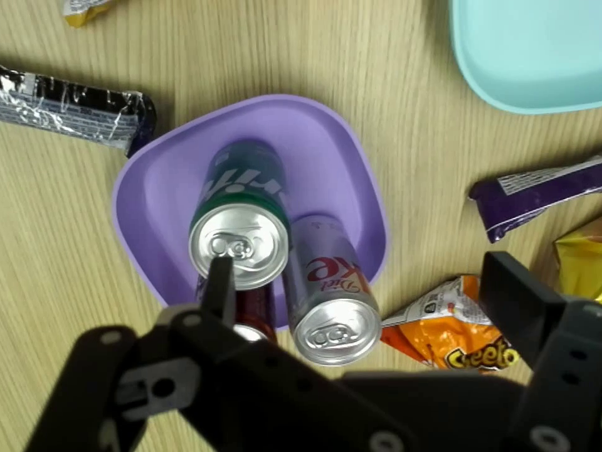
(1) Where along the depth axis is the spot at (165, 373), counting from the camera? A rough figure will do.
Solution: Approximately 101 mm
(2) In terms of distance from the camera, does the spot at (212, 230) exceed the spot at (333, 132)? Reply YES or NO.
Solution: NO
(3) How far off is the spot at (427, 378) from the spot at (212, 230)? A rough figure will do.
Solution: Approximately 162 mm
